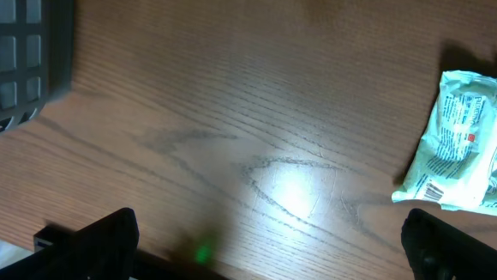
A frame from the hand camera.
Operator: How far ahead, along the approach direction, is the packet from the gripper fingers (cm)? Format: JSON
Robot: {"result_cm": 11.5}
Operator: The packet right of the gripper? Format: JSON
Robot: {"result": true}
